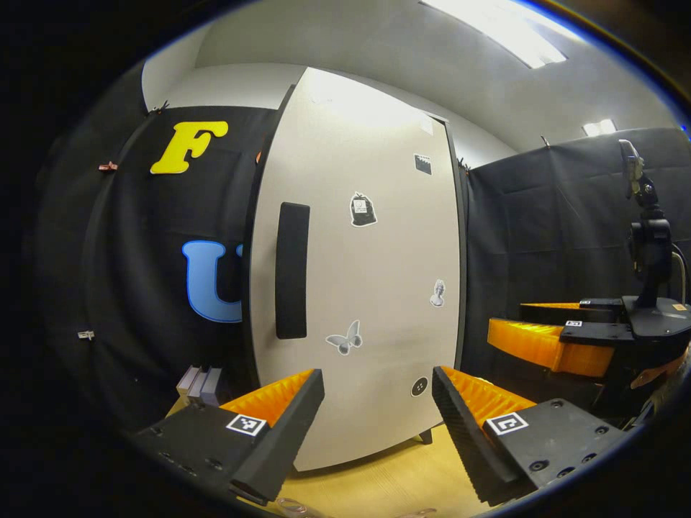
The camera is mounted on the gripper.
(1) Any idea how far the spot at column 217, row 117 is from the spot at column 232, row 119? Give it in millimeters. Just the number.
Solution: 79
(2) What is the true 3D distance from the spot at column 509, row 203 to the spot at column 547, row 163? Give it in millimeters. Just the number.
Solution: 376
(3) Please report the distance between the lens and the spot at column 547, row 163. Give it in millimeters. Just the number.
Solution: 773
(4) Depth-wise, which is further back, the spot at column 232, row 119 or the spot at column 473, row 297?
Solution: spot at column 473, row 297
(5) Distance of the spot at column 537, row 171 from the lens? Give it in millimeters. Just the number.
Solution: 823
